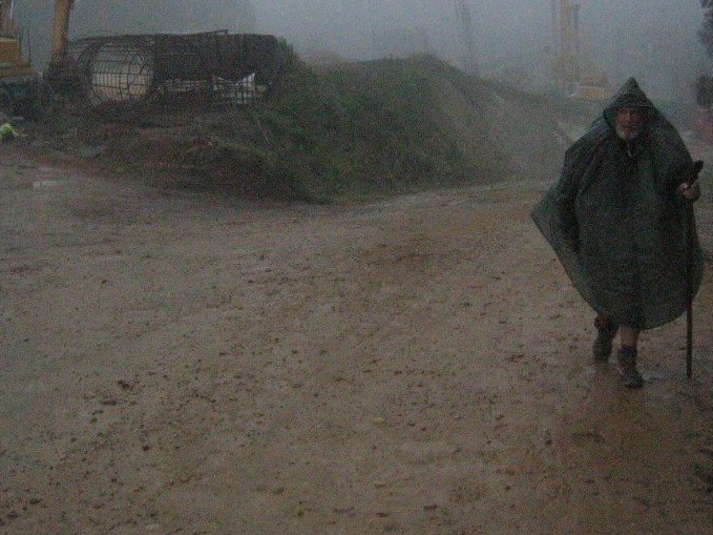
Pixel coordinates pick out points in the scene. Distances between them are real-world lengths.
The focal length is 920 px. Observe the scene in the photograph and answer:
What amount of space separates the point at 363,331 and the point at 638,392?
2.18 metres

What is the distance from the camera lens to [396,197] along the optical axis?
16.5 meters

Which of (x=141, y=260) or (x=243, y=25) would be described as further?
(x=243, y=25)

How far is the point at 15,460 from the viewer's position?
4.82 meters

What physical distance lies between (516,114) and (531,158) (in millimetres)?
2467

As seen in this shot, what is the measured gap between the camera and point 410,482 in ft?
14.8

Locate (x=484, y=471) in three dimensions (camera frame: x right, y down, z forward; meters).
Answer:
(0.63, 1.00, 4.62)

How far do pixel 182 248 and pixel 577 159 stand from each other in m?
5.74

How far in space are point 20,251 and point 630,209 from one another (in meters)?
6.79

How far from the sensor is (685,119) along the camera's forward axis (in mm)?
44157

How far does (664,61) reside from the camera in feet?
215

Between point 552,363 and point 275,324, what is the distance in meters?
2.20

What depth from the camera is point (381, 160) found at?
18.5 m

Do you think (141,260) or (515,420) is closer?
(515,420)

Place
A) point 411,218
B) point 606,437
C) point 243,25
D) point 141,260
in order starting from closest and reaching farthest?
point 606,437
point 141,260
point 411,218
point 243,25

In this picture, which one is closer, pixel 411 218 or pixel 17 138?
pixel 411 218

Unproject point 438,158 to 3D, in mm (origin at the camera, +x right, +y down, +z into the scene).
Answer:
(1826, -2446, 20556)

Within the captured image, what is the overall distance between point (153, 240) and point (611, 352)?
6.18 m

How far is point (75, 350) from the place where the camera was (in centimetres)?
660

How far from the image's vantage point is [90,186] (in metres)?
13.6

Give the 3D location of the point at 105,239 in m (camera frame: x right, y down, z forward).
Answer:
(-2.93, -0.33, 10.61)

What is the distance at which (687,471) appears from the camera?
14.8ft

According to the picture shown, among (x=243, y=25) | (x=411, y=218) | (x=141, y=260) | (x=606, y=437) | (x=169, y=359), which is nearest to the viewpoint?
(x=606, y=437)
